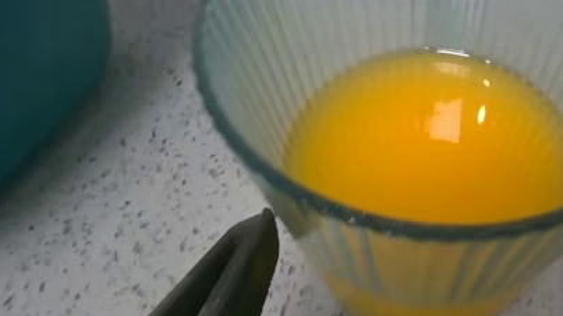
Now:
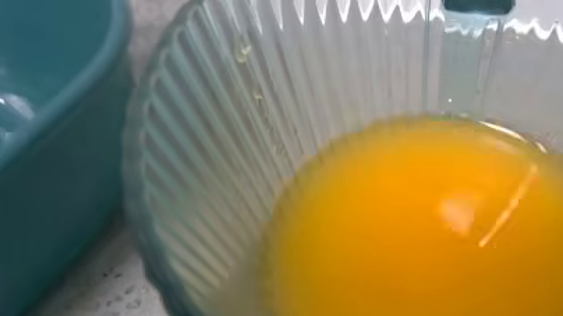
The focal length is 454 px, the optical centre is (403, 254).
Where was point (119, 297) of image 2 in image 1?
[94, 180]
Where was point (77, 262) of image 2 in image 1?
[48, 145]
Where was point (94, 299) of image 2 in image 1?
[68, 183]
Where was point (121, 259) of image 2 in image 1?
[94, 144]
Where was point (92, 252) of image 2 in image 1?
[64, 136]
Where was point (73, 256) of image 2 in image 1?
[41, 135]
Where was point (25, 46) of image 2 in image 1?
out of view
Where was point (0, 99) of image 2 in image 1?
out of view
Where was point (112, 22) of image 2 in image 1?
out of view
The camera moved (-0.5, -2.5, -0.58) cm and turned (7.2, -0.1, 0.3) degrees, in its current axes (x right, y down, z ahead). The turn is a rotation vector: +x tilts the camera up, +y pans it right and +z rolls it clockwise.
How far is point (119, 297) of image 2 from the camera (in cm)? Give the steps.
In image 1: (94, 180)
Lens distortion: small
Corrected for the turn = (94, 180) rotated by (-7.2, 0.1, -0.3) degrees = (99, 239)
Disparity in y = 239 - 297 = -58 px
Pixels from centre = 239 - 254 = -15 px
Depth = (focal length * move down - pixels from centre * move ahead) / disparity = (454 * (-2.5) - (-15) * (-0.58)) / (-58) = (-1135 - 8.7) / (-58) = -1143.7 / (-58) = 19.7 cm
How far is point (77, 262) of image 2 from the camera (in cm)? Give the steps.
In image 1: (48, 145)
Lens distortion: small
Corrected for the turn = (48, 145) rotated by (-7.2, 0.1, -0.3) degrees = (56, 206)
Disparity in y = 206 - 262 = -56 px
Pixels from centre = 206 - 254 = -48 px
Depth = (focal length * move down - pixels from centre * move ahead) / disparity = (454 * (-2.5) - (-48) * (-0.58)) / (-56) = (-1135 - 27.84) / (-56) = -1162.84 / (-56) = 20.8 cm
